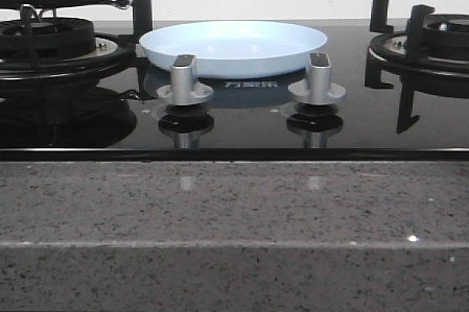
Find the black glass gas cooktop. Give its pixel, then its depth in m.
(142, 109), 0.843 m
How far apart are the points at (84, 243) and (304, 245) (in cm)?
10.1
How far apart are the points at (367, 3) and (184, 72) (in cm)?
51.4
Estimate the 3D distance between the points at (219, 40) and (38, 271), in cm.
40.4
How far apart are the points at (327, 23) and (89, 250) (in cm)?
63.5
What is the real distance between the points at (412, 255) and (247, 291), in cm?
7.8
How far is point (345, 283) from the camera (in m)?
0.241
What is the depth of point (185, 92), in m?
0.351
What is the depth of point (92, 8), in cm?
78.9
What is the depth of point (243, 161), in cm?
31.3
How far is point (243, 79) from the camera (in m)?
0.439
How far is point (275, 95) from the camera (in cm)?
44.8
